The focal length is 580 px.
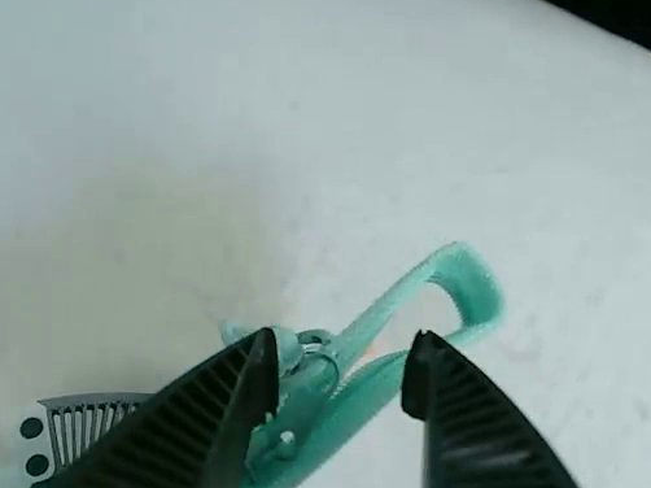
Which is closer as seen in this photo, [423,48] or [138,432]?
[138,432]

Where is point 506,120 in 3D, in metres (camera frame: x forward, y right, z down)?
(0.395, 0.120, -0.082)

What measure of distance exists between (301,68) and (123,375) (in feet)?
0.750

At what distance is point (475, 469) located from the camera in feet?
0.295

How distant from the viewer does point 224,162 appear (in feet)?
1.229

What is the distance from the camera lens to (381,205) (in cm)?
37.2

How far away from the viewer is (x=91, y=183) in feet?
1.196

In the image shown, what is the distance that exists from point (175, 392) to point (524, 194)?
1.043 feet

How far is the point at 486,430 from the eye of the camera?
0.326 ft

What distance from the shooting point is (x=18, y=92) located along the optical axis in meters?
0.379

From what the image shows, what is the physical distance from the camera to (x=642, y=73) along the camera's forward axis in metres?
0.412

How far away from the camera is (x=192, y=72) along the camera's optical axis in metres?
0.393

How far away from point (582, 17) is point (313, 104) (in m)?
0.204

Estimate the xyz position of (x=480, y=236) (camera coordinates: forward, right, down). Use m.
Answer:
(0.370, 0.097, -0.004)

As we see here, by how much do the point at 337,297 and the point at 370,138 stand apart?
0.110 metres

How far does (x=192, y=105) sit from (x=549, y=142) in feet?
0.773

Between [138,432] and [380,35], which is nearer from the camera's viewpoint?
[138,432]

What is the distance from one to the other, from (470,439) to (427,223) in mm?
279

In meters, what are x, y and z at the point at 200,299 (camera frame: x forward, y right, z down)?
(0.347, -0.075, 0.033)

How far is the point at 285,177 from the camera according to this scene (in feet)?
1.228
